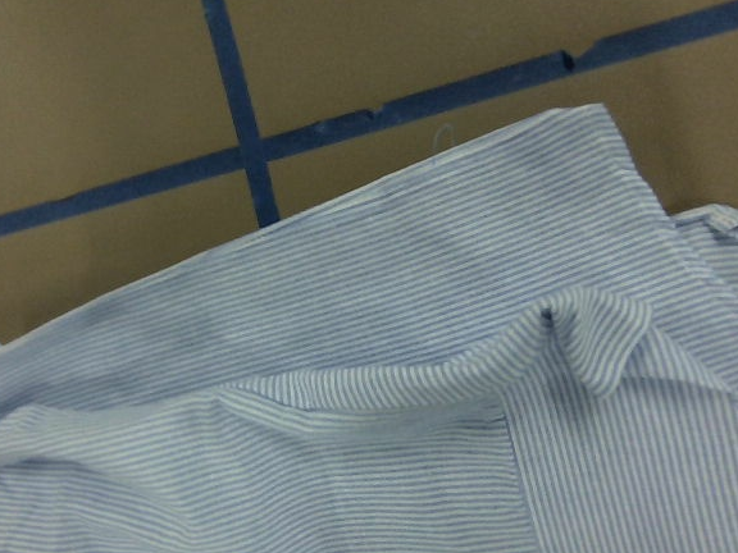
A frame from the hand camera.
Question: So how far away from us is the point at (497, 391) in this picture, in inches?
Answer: Its depth is about 8.3 in.

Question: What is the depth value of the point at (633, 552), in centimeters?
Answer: Approximately 20.8 cm.

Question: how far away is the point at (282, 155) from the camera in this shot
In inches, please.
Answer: It's roughly 9.4 in from the lens.

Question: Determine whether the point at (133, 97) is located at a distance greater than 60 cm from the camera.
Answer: No

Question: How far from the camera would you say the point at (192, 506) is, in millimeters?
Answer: It's 238 mm away.

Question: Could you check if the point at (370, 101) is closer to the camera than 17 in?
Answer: Yes

